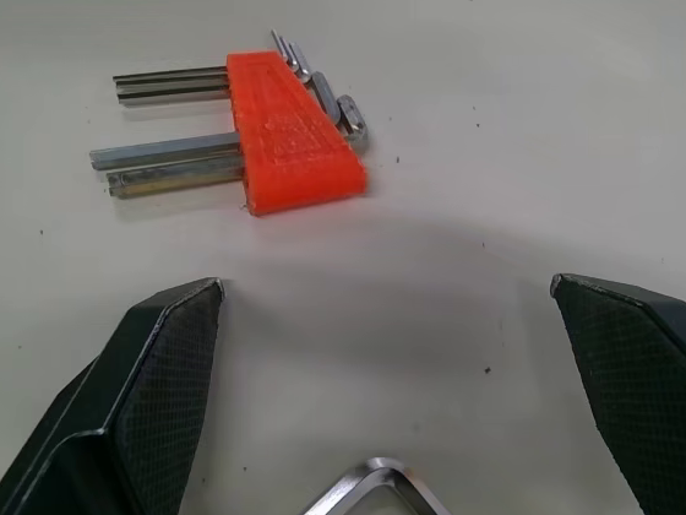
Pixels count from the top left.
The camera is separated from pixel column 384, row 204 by 0.12 m.
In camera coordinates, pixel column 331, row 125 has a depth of 0.12 m.
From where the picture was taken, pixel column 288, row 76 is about 0.13 m away.
